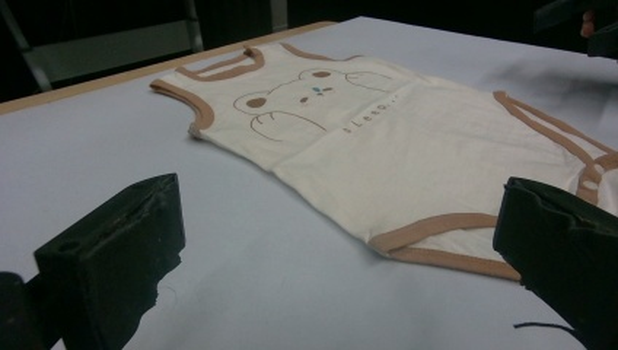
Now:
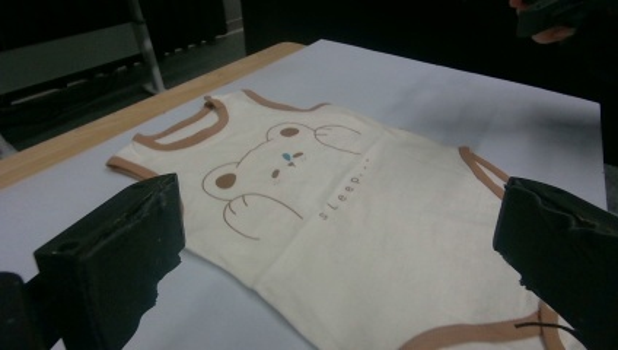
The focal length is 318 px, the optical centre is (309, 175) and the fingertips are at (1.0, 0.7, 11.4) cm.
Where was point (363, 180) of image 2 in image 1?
[390, 108]
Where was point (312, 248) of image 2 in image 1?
[333, 150]
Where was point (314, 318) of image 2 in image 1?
[327, 195]
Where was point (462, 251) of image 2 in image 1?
[489, 162]
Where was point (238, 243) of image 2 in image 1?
[261, 141]
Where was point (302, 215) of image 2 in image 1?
[326, 127]
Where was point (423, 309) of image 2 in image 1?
[441, 200]
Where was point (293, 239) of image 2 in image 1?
[315, 143]
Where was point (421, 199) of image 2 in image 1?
[449, 124]
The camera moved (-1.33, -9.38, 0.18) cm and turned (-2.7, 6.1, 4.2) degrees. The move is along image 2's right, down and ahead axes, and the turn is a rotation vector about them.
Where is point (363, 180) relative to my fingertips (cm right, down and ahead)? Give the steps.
Same point in image 1: (390, 108)
Lens distortion: small
Corrected for the turn = (390, 108) rotated by (2.7, -6.1, -4.2) degrees = (350, 89)
Shift in y = 89 - 180 = -91 px
Pixels from centre = 89 - 175 = -86 px
Depth = (focal length * move down - pixels from centre * move ahead) / shift = (318 * (-9.38) - (-86) * 0.18) / (-91) = (-2982.84 - (-15.48)) / (-91) = -2967.36 / (-91) = 32.6 cm
Right of the camera = (x - centre x) * depth / focal length = (363 - 309) * 32.6 / 318 = 5.5 cm
Down from the camera = (y - centre y) * depth / focal length = (180 - 175) * 32.6 / 318 = 0.5 cm
From the fingertips = (right, down, depth) - fingertips = (5.5, 0.5, 32.6) - (1.0, 0.7, 11.4) = (4.5, -0.2, 21.2) cm
Between the fingers? no
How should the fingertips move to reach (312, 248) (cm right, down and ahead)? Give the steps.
Same point in image 1: (333, 150)
Lens distortion: small
Corrected for the turn = (333, 150) rotated by (2.7, -6.1, -4.2) degrees = (297, 134)
Shift in y = 134 - 248 = -114 px
Pixels from centre = 134 - 175 = -41 px
Depth = (focal length * move down - pixels from centre * move ahead) / shift = (318 * (-9.38) - (-41) * 0.18) / (-114) = (-2982.84 - (-7.38)) / (-114) = -2975.46 / (-114) = 26.1 cm
Right of the camera = (x - centre x) * depth / focal length = (312 - 309) * 26.1 / 318 = 0.2 cm
Down from the camera = (y - centre y) * depth / focal length = (248 - 175) * 26.1 / 318 = 6.0 cm
From the fingertips = (right, down, depth) - fingertips = (0.2, 6.0, 26.1) - (1.0, 0.7, 11.4) = (-0.8, 5.3, 14.7) cm
Between the fingers? no
